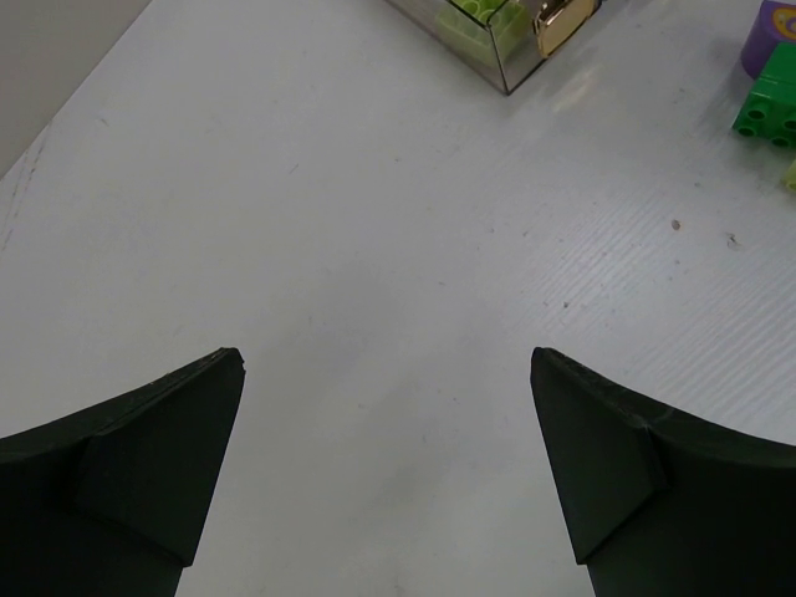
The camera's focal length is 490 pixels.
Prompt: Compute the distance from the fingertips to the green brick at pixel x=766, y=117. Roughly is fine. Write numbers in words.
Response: Twenty-three centimetres.

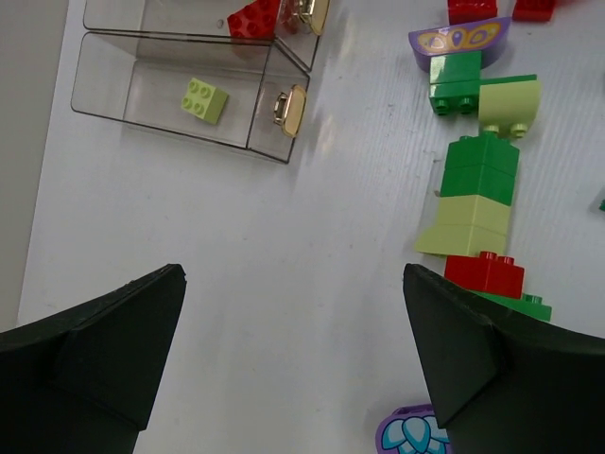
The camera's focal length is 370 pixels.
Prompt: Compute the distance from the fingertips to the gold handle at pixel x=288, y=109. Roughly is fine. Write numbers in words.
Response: Seventeen centimetres.

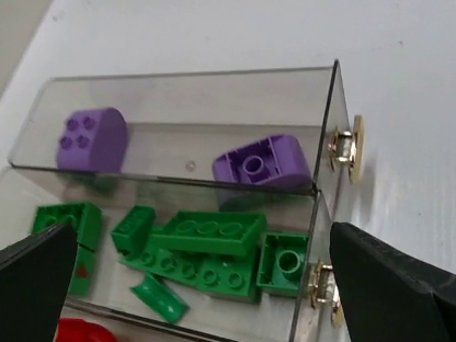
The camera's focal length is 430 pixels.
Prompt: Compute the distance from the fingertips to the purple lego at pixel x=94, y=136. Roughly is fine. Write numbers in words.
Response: Twenty centimetres.

